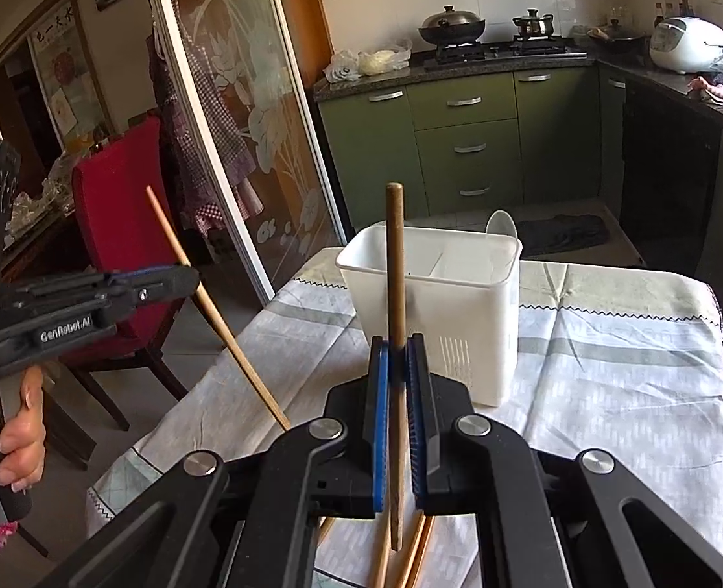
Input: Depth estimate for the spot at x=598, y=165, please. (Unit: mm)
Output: 1578 millimetres.
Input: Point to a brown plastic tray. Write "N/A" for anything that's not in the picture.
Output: N/A
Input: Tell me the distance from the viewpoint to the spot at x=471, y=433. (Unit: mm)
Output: 78 millimetres.
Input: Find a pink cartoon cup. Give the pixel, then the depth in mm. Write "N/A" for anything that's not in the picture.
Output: N/A
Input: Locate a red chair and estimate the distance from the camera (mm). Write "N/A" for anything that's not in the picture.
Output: x=128, y=228, 986 millimetres
